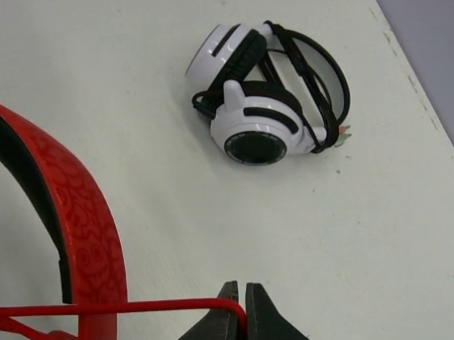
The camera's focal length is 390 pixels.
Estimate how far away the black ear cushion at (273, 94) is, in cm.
39.6
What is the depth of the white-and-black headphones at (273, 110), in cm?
38.7
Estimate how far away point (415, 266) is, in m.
0.516
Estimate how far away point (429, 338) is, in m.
0.504
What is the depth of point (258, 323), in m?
0.099
